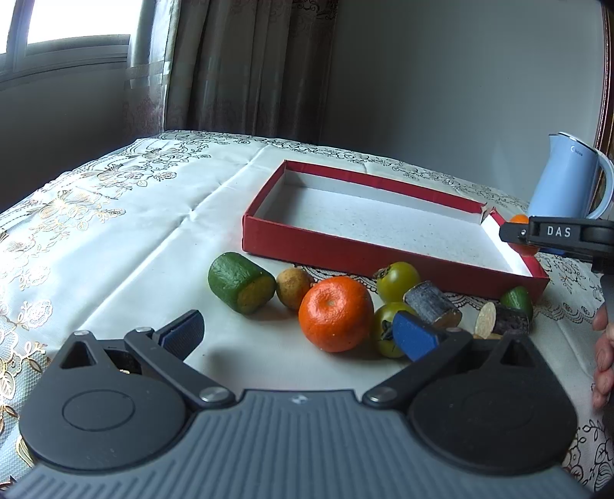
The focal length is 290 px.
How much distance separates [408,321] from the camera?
12.1 cm

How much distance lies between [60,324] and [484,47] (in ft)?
4.469

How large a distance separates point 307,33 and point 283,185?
982 millimetres

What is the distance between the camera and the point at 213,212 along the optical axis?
11.23 inches

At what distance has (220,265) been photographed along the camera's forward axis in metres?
0.176

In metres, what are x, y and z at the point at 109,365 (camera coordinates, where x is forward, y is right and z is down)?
(0.065, -0.056, 0.036)

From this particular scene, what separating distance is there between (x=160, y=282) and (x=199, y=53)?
2.296ft

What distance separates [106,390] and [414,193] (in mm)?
393

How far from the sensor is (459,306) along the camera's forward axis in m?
0.213

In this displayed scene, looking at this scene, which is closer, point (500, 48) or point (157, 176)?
point (157, 176)

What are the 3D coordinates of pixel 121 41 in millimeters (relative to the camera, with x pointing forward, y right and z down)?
(546, -509, -579)

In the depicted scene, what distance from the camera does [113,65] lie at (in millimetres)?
563

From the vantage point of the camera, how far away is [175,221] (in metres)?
0.263

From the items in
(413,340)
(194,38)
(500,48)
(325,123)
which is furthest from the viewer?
(325,123)

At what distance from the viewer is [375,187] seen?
0.372 m

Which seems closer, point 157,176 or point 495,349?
point 495,349

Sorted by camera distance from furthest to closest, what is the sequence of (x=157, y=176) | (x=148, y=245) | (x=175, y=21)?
(x=175, y=21)
(x=157, y=176)
(x=148, y=245)

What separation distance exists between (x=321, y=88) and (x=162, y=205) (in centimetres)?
114.2

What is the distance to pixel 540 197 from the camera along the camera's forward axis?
461 mm

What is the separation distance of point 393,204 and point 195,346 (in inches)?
12.59

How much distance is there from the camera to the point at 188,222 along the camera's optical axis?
0.863 ft

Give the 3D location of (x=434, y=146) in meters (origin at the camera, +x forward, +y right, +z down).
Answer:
(1.036, 0.557, -0.399)

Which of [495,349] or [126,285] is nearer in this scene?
[495,349]
